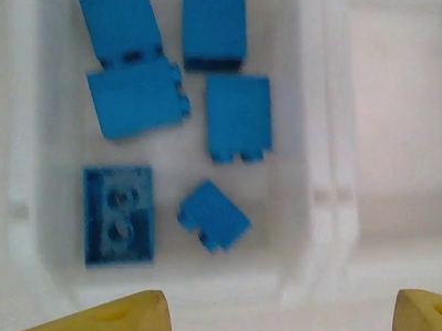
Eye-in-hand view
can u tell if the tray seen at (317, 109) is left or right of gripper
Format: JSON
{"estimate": "right"}

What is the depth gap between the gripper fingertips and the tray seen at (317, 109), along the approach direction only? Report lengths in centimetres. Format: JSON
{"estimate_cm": 9.7}

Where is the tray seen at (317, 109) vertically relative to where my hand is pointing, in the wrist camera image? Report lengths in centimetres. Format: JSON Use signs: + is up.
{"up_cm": 1.1}

